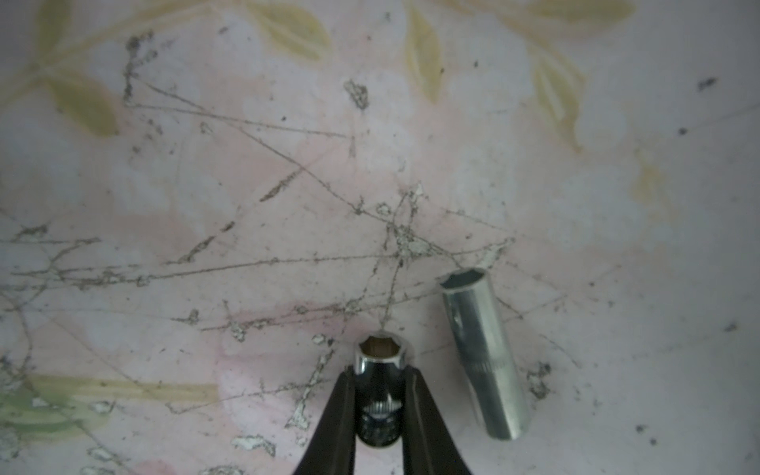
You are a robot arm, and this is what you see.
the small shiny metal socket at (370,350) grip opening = 1.5 cm
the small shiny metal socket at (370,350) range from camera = 8.7 cm
